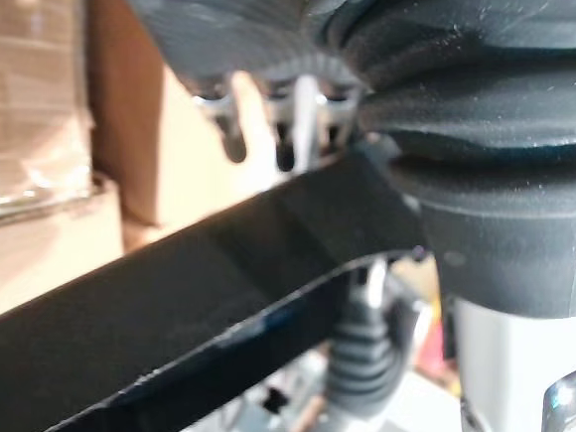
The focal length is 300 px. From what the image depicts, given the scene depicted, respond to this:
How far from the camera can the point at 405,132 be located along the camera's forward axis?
0.066 metres

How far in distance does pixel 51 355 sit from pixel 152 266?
0.043 m

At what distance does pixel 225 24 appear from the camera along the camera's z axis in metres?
0.084

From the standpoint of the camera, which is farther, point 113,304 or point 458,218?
point 113,304

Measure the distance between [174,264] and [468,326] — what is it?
0.100m

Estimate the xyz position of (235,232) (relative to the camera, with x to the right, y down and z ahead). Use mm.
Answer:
(-21, 7, 122)

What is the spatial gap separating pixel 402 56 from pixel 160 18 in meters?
0.061

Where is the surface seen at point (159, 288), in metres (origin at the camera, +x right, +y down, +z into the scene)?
(-0.048, 0.027, 0.113)

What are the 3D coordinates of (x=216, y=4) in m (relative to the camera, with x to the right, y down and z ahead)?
(-0.017, -0.052, 0.078)

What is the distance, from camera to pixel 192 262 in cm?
11.7

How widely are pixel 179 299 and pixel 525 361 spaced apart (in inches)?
4.28

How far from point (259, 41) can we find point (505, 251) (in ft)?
0.273

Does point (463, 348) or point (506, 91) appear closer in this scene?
point (506, 91)

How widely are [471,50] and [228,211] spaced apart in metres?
0.093

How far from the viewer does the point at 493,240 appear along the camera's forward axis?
6.3 centimetres

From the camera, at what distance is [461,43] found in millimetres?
55

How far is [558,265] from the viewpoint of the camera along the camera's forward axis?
5.9 centimetres

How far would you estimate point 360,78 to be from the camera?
0.076 metres

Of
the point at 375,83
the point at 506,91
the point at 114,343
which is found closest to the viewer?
the point at 506,91

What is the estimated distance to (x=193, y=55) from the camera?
9.5 cm

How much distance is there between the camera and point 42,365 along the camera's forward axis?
0.102 metres

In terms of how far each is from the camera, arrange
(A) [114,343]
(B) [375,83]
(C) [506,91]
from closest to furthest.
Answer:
(C) [506,91] < (B) [375,83] < (A) [114,343]
